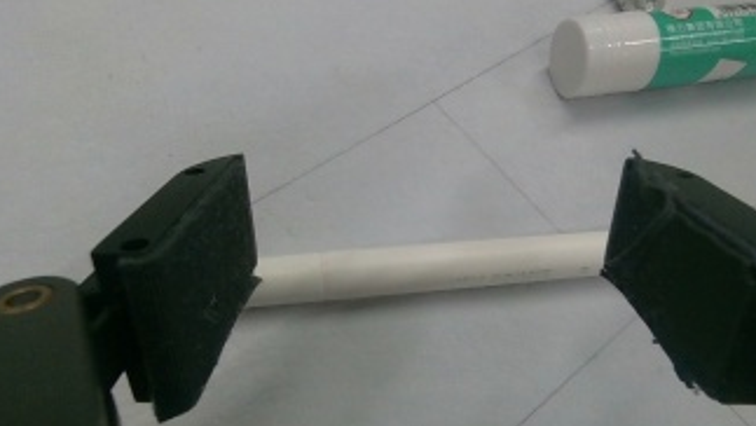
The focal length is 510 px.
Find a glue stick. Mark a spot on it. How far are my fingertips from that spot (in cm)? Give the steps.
Where the fingertips would meet: pixel (420, 214), depth ≈ 10.8 cm
Glue stick: pixel (696, 45), depth ≈ 16.3 cm
Ahead = object depth − fingertip depth = 16.3 − 10.8 = 5.5 cm
Right of the fingertips ≈ 9.2 cm
Down from the fingertips ≈ -5.7 cm
Straight-line distance = √(ahead² + right² + down²) = √(5.5² + 9.2² + (-5.7)²) = 12.1 cm
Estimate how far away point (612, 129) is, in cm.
17.3
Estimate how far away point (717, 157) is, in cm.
17.1
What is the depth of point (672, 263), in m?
0.084
